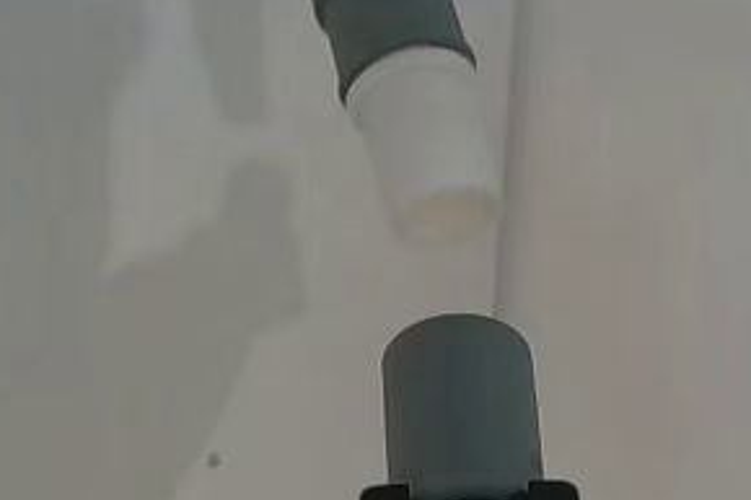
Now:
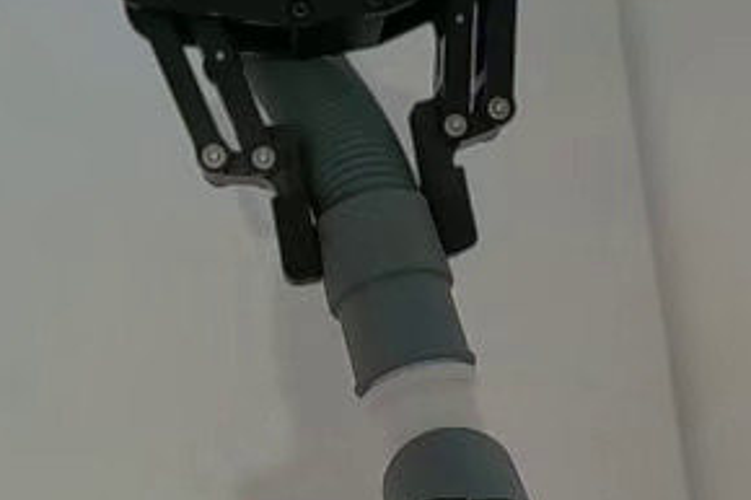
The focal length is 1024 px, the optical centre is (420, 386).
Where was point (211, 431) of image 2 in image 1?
[72, 108]
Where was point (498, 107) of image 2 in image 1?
out of view
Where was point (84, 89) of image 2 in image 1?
out of view
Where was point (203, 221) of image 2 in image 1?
out of view
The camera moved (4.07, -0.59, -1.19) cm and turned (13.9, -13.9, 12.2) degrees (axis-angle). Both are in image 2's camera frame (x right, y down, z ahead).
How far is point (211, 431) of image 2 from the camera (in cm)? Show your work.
Same point in image 1: (72, 108)
Lens distortion: small
Without the rotation = (72, 108) rotated by (-13.9, 13.9, -12.2) degrees = (317, 417)
Shift in x = 317 - 211 = 106 px
Pixels from centre = 317 - 420 = -103 px
Depth = (focal length * move right - pixels from centre * move ahead) / shift = (1024 * 4.07 - (-103) * (-1.19)) / 106 = (4167.68 - 122.57) / 106 = 4045.11 / 106 = 38.2 cm
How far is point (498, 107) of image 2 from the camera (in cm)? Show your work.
Same point in image 1: out of view, so can't triangulate
Depth ~ 24.7 cm
